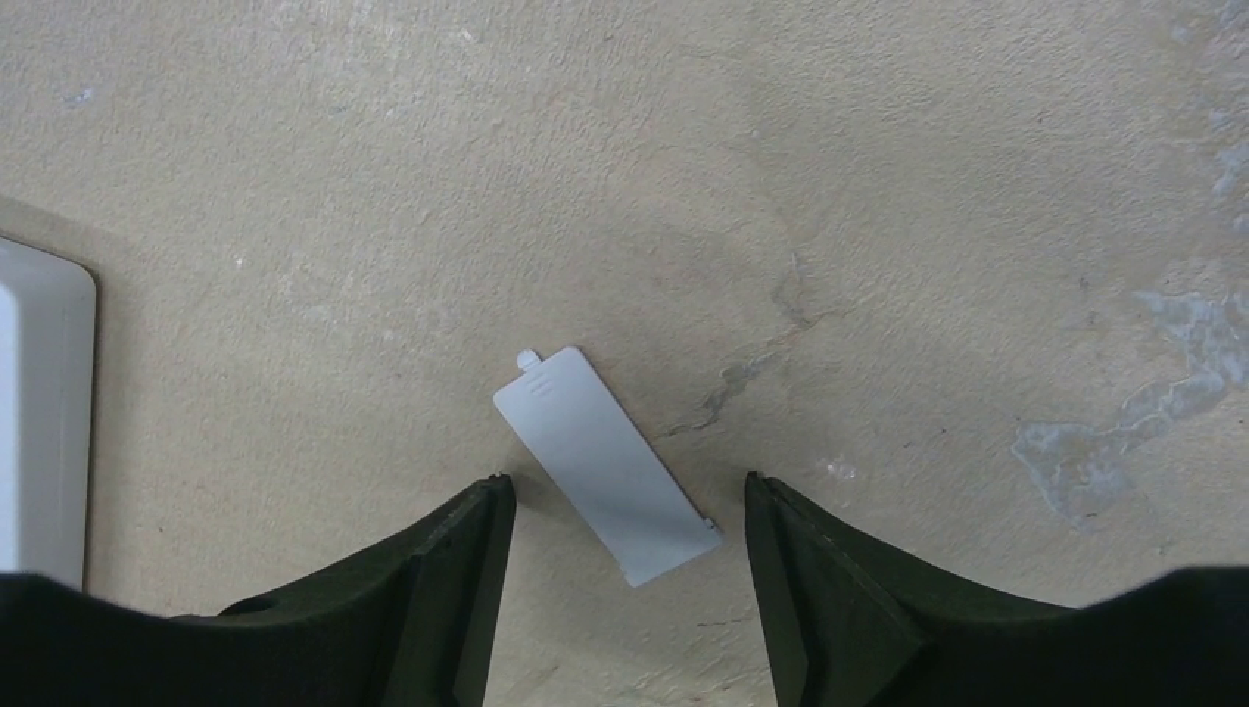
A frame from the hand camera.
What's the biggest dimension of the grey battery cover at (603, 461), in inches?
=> 2.6 in end to end.
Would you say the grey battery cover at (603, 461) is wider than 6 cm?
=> Nope.
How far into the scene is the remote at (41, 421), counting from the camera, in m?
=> It's 0.141 m away.
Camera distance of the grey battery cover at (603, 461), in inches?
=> Approximately 6.0 in.
